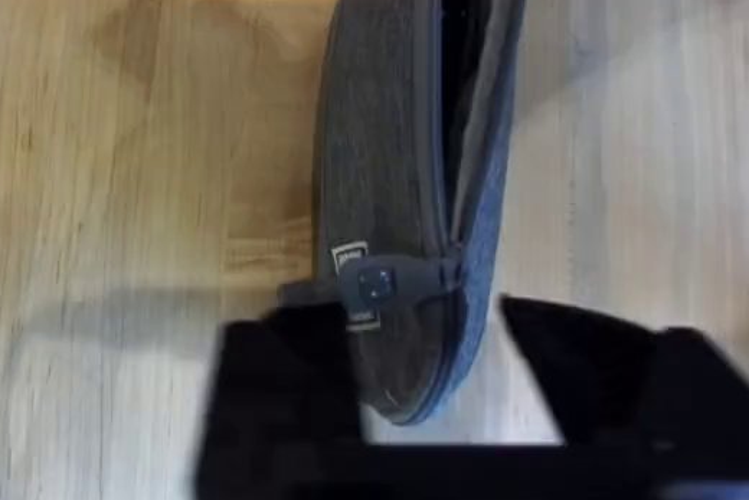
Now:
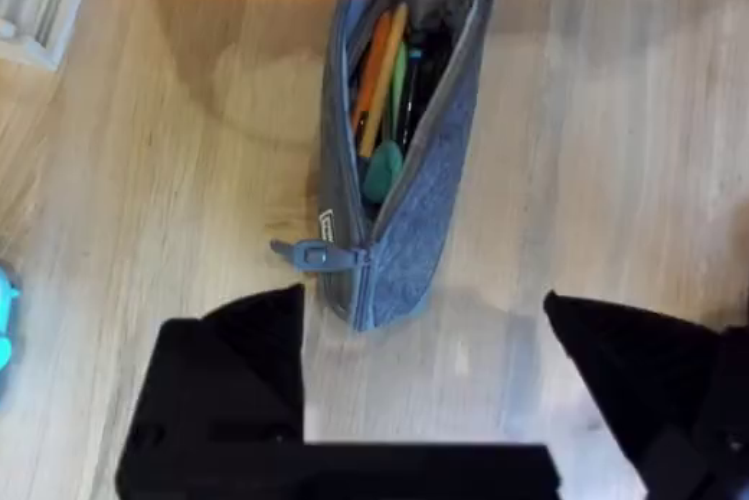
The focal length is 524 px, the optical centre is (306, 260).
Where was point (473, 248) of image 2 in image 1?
[515, 279]
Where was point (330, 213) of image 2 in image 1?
[364, 248]
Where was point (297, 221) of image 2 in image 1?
[277, 256]
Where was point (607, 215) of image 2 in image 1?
[663, 226]
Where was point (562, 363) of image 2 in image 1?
hidden
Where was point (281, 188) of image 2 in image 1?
[247, 208]
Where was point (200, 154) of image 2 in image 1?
[117, 162]
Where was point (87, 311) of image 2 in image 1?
out of view
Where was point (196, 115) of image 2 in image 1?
[105, 103]
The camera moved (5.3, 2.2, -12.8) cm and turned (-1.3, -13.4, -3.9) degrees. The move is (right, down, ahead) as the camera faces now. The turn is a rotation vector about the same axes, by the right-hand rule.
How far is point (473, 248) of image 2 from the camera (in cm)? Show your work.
In image 1: (515, 279)
Lens distortion: small
Corrected for the turn = (515, 279) rotated by (1.3, 13.4, 3.9) degrees = (673, 289)
Parallax in x = 673 − 473 = 200 px
Pixels from centre = 673 − 306 = 367 px
Depth = (focal length × move right − pixels from centre × move ahead) ÷ parallax = (524 × 5.3 − 367 × (-12.8)) ÷ 200 = (2777.2 − (-4697.6)) ÷ 200 = 7474.8 ÷ 200 = 37.4 cm
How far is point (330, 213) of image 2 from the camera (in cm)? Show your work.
In image 1: (364, 248)
Lens distortion: small
Corrected for the turn = (364, 248) rotated by (1.3, 13.4, 3.9) degrees = (495, 244)
Parallax in x = 495 − 330 = 165 px
Pixels from centre = 495 − 306 = 189 px
Depth = (focal length × move right − pixels from centre × move ahead) ÷ parallax = (524 × 5.3 − 189 × (-12.8)) ÷ 165 = (2777.2 − (-2419.2)) ÷ 165 = 5196.4 ÷ 165 = 31.5 cm
